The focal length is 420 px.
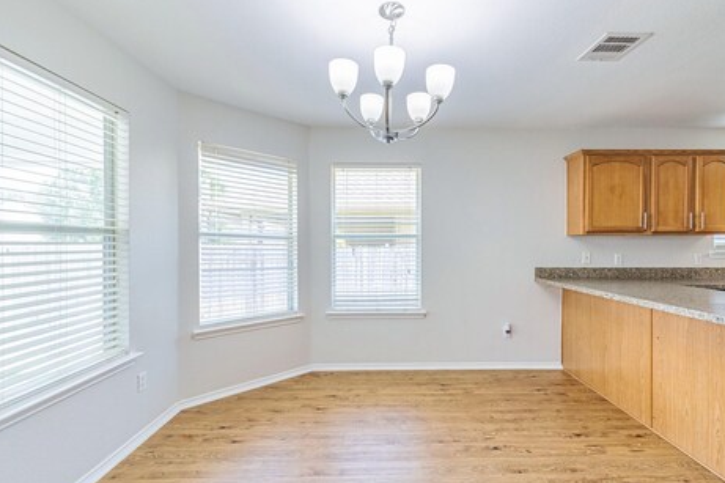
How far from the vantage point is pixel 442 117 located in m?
3.86

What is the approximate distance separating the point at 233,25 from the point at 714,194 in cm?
435

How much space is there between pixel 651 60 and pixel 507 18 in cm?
117

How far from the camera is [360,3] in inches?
81.0

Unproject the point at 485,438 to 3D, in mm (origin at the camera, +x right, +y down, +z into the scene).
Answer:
(812, 1293, 2692)

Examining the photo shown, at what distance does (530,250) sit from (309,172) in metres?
2.39

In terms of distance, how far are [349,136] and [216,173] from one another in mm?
1364

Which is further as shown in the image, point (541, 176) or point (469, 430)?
point (541, 176)

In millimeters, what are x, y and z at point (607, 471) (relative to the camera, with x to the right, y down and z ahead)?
(1383, 1292, 2256)

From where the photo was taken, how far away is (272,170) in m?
4.03

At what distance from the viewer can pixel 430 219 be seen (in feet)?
14.0

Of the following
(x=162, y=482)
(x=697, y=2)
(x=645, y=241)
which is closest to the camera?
(x=697, y=2)

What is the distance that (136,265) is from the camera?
2.82 metres

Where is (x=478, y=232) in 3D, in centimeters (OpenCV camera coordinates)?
(121, -9, 427)

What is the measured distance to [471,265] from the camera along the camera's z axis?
427 centimetres

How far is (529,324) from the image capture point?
4.21 metres

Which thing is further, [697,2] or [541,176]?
[541,176]

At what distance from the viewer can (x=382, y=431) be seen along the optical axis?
111 inches

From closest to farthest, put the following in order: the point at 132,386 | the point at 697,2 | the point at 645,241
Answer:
the point at 697,2, the point at 132,386, the point at 645,241

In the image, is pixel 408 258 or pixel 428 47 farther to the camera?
pixel 408 258

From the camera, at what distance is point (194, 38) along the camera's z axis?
2.50m

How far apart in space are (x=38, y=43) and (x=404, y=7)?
1.73 m

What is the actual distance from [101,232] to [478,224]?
3.21 metres
